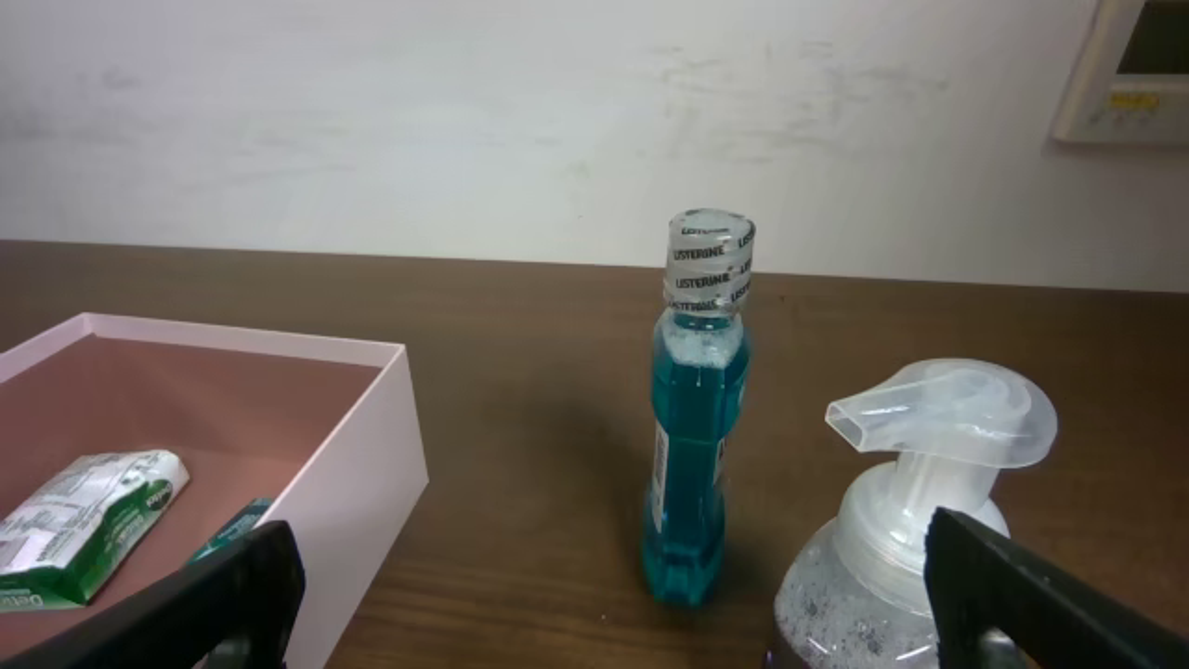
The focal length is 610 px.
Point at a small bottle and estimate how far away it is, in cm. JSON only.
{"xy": [955, 411], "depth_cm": 13.9}
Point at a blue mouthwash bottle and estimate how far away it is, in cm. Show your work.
Pixel: (699, 335)
Endpoints: (653, 405), (739, 409)
Apparent size = sqrt((739 - 653)**2 + (409 - 405)**2) = 86 px
True size ~ 3.2 cm
Distance from the camera = focal length * true size / apparent size = 610 * 3.2 / 86 = 22.7 cm
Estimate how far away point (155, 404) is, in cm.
35.6
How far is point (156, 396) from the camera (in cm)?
35.2
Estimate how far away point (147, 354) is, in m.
0.334
